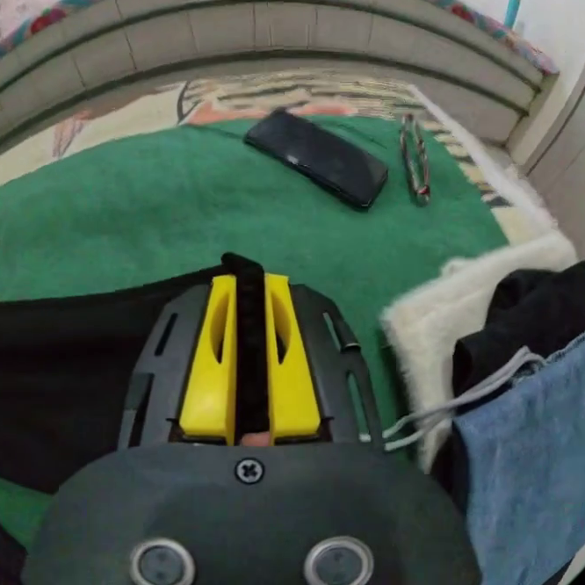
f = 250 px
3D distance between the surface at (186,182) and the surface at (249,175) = 8.0 centimetres
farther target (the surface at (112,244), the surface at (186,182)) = the surface at (186,182)
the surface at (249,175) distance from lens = 28.4 centimetres
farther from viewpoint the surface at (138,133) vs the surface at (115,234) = the surface at (138,133)
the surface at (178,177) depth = 27.2 centimetres
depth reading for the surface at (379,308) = 24.4 centimetres
